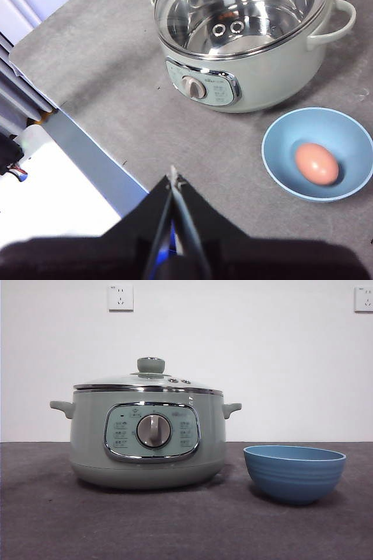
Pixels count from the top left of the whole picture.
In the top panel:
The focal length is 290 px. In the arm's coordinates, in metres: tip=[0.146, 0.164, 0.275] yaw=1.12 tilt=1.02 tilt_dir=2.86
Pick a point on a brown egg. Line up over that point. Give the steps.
Brown egg: pixel (317, 163)
Going straight down, the gripper lands at: (231, 277)
Error right in the picture ≈ 0.121 m
Error up in the picture ≈ 0.114 m
Picture right, in the arm's axes = (cos(yaw), sin(yaw)) = (cos(1.12), sin(1.12)) = (0.436, 0.900)
Picture up, in the arm's axes = (-sin(yaw), cos(yaw)) = (-0.900, 0.436)
Move = error right × picture right + error up × picture up = 0.121 × (0.436, 0.900) + 0.114 × (-0.900, 0.436) = (-0.050, 0.159) m
Target = tip + move = (0.146, 0.164) + (-0.050, 0.159) = (0.096, 0.323) m
Length of the move = √((-0.050)² + 0.159²) = 0.167 m
Lined up already (within 0.02 m)? 0.167 ≥ 0.02, so no
